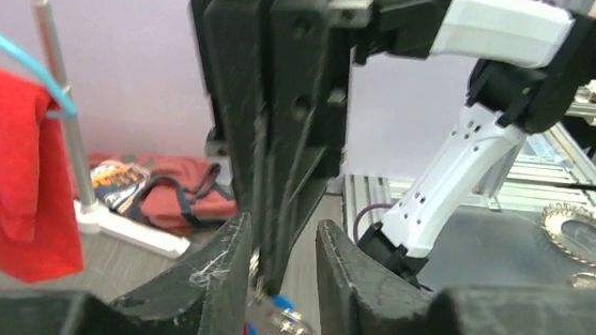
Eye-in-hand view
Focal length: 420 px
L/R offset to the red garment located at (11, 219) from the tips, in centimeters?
left: 25.3cm
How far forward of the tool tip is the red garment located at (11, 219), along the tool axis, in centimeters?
approx. 12.9cm
